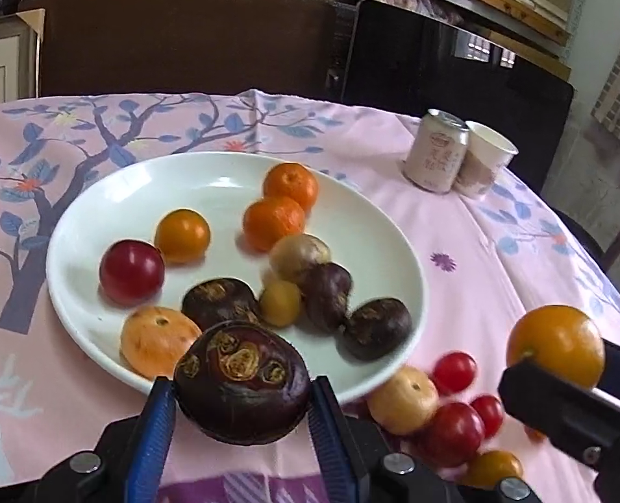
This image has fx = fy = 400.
For pixel column 165, row 146 and pixel column 386, row 116, whose distance to the camera is larger? Answer in JSON. Answer: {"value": "pixel column 386, row 116"}
What's the distance to pixel column 76, row 381 from the camera position (cm)? Answer in JSON. Answer: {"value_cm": 18.6}
Give the depth of pixel column 283, row 126 relative to the camera. (in cm) Answer in JSON. Answer: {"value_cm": 50.5}
Camera distance of pixel column 318, row 42 (cm)? Answer in JSON. Answer: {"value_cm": 105.8}
Now find how far pixel column 165, row 146 is from pixel column 283, row 126. (in cm) Answer in JSON. Answer: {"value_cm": 16.2}
distance from camera to pixel column 330, row 74 (cm)? Answer in JSON. Answer: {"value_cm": 112.6}
Need depth of pixel column 522, row 21 from the camera. (in cm) Answer in JSON. Answer: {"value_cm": 110.7}
What distance is there between pixel column 76, row 381 and pixel column 522, row 21 (cm)? Answer in JSON. Answer: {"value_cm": 158.4}
